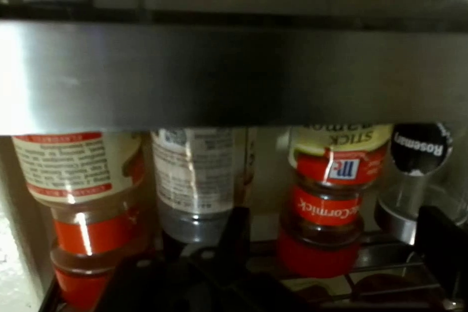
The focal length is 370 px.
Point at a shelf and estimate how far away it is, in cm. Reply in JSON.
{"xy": [259, 80], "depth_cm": 8.9}
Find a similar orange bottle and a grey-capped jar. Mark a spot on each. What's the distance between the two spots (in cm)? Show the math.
Similar orange bottle: at (90, 234), depth ≈ 14.6 cm
Grey-capped jar: at (197, 199), depth ≈ 14.3 cm
Gap across the image ≈ 4.5 cm
Depth gap = 14.6 - 14.3 = 0.3 cm
Total distance = sqrt(gap across the image^2 + depth gap^2) = sqrt(4.5^2 + 0.3^2) = 4.5 cm
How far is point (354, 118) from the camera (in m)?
0.099
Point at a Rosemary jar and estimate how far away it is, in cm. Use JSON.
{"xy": [421, 164], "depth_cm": 16.2}
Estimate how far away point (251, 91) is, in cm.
9.0
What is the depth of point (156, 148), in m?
0.138
